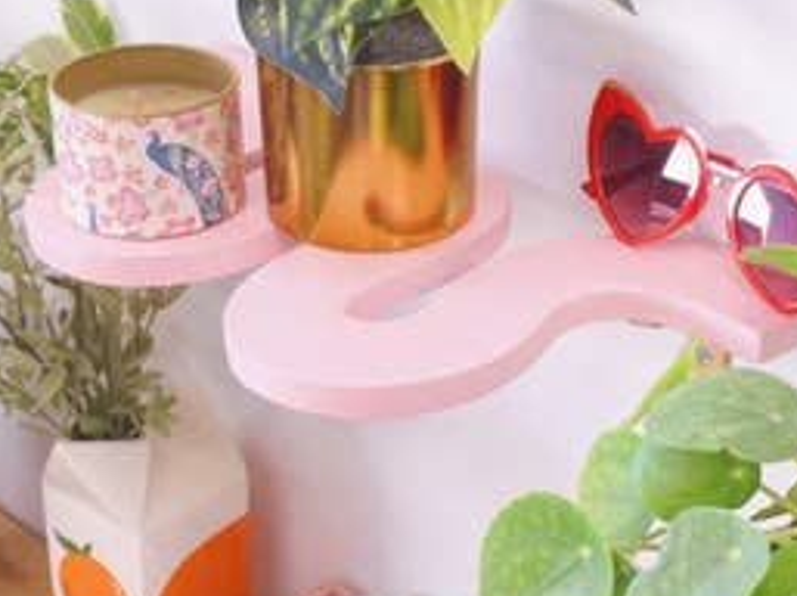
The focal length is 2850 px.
Side to side, the width of the gold metallic planter located at (370, 156) is about 0.3 feet.
The gold metallic planter located at (370, 156) is at a depth of 4.3 feet.
Of the red heart-shaped sunglasses located at (758, 200) and the orange juice carton located at (144, 591), the one nearer the lens is the red heart-shaped sunglasses.
Measured in 3D, the distance from the gold metallic planter located at (370, 156) to the orange juice carton located at (144, 591) is 1.2 feet.
